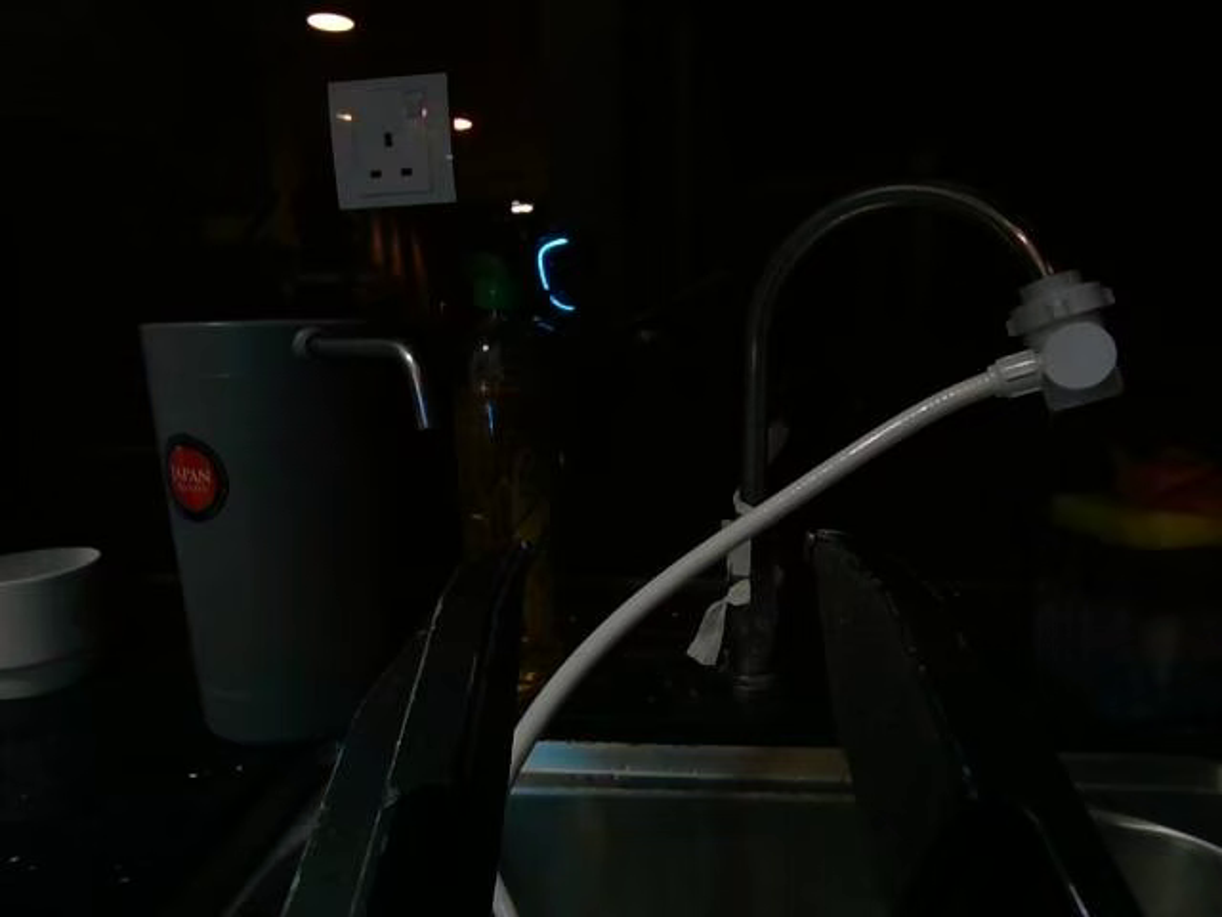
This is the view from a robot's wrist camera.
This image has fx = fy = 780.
Input: What distance separates the curved tap seen at (758,383) from the wall socket seen at (392,138)? Answer in metres. No need to be exact. Leave out the unit.
Output: 0.29
Input: What's the distance from my viewpoint to the wall socket seen at (392,138)? Answer in metres. No need to be exact. Leave out the unit.
Output: 0.52
Input: will need to grip the wall socket seen at (392,138), how wide is it
Answer in metres. No need to be exact. Leave out the unit.
Output: 0.08
Input: Depth to the curved tap seen at (758,383), please. Answer in metres. No need to be exact. Leave out the unit.
Output: 0.46
